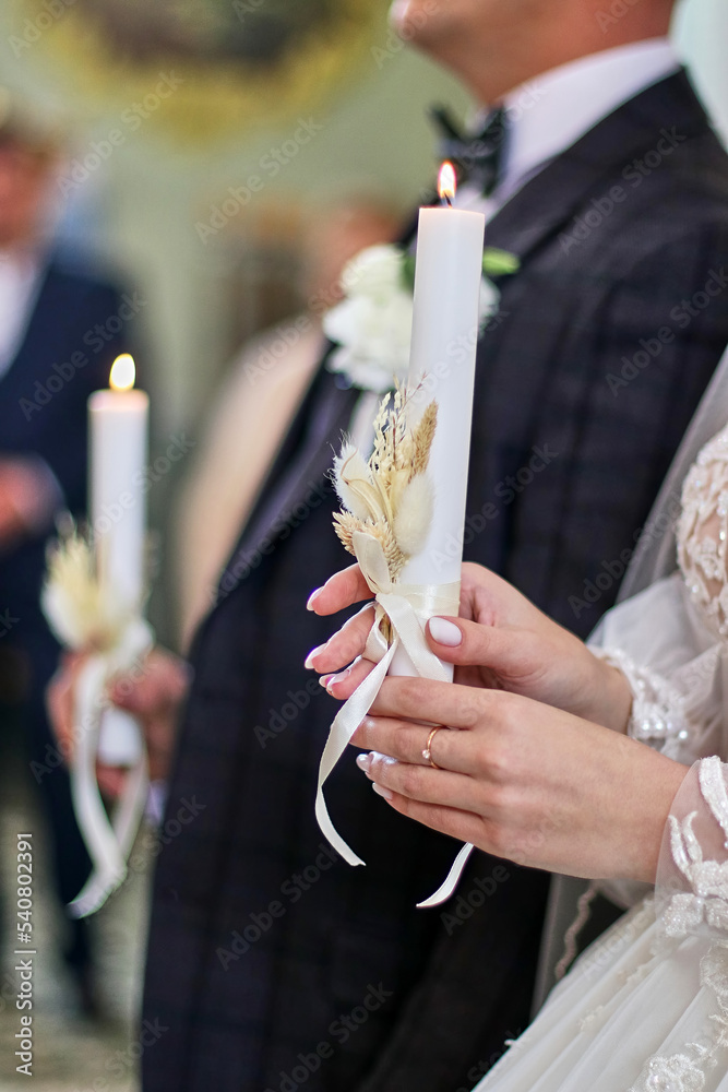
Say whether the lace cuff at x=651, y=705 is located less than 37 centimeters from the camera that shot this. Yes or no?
No.
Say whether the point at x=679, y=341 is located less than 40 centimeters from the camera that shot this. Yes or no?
No.
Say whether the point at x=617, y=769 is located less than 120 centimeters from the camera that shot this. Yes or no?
Yes.
